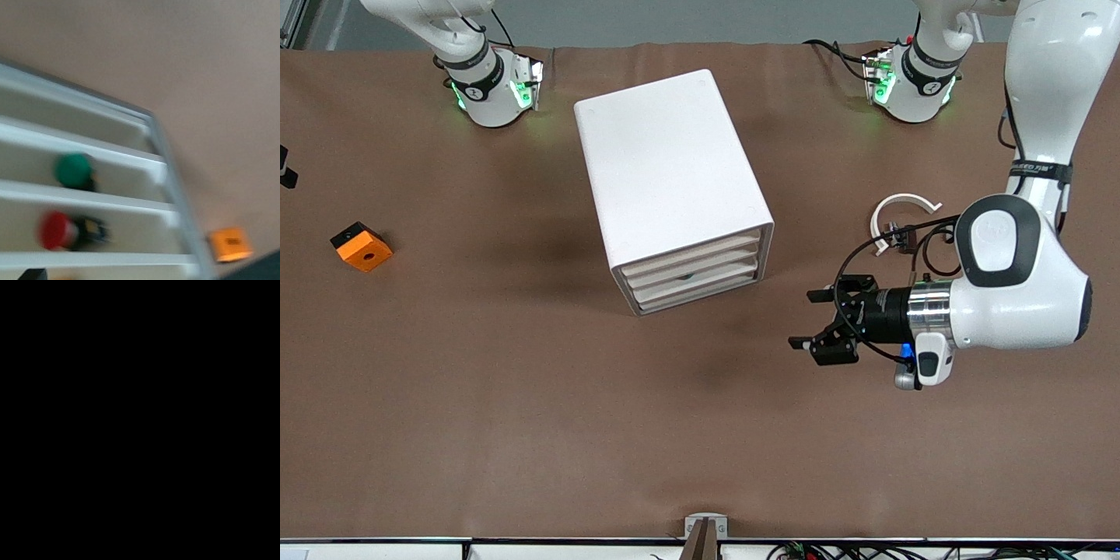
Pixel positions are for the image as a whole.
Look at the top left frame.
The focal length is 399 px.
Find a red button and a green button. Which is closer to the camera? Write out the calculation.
Red button: at (59, 230), depth ≈ 39.6 cm
Green button: at (74, 169), depth ≈ 44.0 cm
Comparison: 39.6 < 44.0
Closer to the camera: red button
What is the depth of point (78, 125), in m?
0.498
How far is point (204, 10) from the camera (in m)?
0.451
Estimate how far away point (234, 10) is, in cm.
46.6
